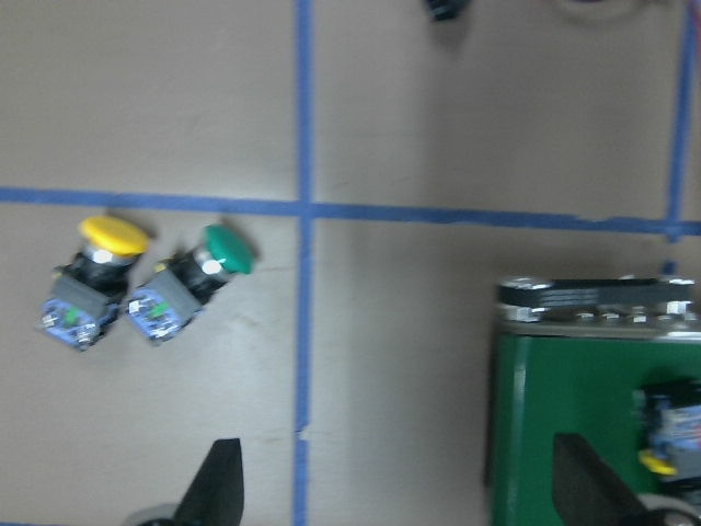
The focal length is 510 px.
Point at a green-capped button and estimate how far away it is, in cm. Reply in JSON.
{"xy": [227, 249], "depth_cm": 32.2}
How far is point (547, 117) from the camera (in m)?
0.332
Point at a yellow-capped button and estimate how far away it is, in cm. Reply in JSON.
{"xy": [113, 235], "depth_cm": 32.3}
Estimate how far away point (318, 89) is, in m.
0.326
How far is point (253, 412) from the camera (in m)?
0.360
